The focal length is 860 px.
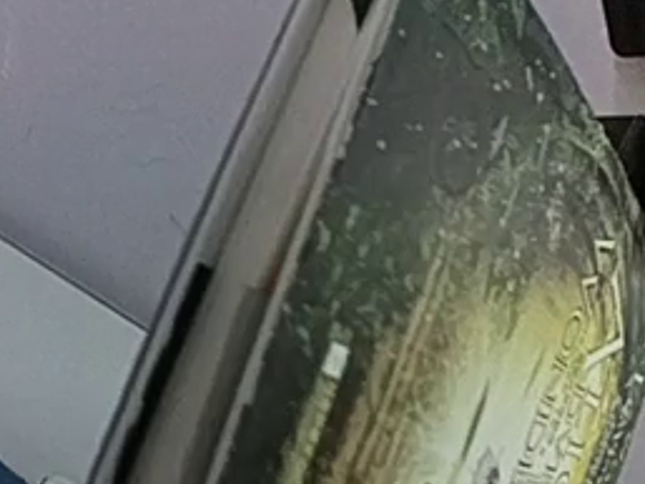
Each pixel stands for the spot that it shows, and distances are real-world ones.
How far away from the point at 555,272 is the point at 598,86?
560 mm

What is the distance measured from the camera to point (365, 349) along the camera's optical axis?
12.0 cm

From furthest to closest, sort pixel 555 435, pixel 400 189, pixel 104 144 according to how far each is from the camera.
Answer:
pixel 104 144, pixel 555 435, pixel 400 189

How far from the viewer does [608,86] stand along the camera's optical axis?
0.686 meters

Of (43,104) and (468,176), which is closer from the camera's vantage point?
(468,176)

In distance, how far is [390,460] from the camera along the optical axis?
0.440ft

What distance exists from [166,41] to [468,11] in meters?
0.711

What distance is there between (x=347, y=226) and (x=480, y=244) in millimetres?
42

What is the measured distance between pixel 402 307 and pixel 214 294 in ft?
0.115

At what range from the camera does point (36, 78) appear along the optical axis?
2.793ft

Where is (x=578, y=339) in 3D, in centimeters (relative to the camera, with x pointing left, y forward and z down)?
(-6.3, 20.1, 2.3)

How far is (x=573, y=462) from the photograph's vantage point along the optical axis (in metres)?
0.225

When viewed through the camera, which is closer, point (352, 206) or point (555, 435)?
point (352, 206)

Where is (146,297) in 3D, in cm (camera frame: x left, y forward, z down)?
(18.8, 90.3, 5.8)

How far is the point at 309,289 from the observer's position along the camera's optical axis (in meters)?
0.106

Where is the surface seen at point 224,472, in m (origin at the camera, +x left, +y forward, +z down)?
(0.012, 0.098, 0.027)

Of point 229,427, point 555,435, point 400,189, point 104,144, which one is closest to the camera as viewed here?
point 229,427

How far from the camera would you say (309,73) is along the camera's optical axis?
4.28 inches

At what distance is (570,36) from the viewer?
0.687 meters

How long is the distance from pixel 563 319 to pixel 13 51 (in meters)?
0.790

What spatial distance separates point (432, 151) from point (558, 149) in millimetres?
52

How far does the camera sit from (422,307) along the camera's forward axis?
5.17 inches

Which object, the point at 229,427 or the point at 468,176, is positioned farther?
the point at 468,176
